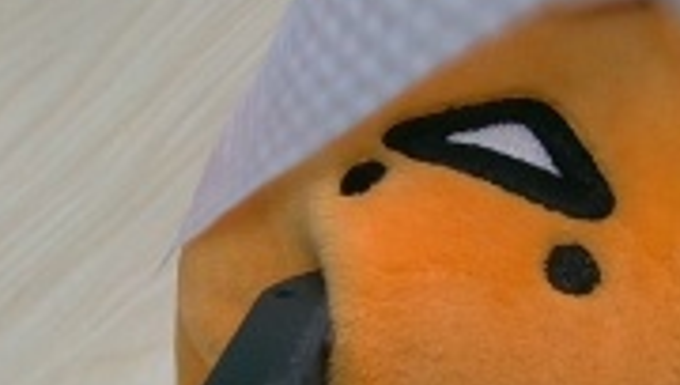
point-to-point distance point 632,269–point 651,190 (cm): 1
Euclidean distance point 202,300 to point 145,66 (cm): 22
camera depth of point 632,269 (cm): 8
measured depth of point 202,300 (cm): 12
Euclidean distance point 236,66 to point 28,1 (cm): 12
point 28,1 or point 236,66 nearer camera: point 236,66
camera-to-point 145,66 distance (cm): 33
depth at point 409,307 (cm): 9
